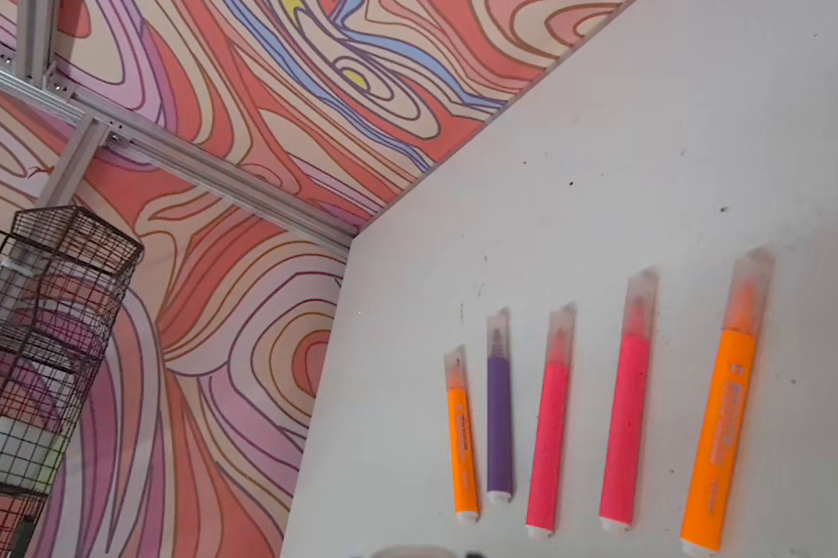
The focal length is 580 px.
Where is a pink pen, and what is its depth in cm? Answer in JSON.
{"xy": [643, 284], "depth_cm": 34.2}
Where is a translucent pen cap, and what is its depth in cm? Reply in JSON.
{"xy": [753, 273], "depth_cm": 29.0}
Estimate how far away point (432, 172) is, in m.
0.70
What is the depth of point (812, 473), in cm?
23.8
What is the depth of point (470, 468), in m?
0.42
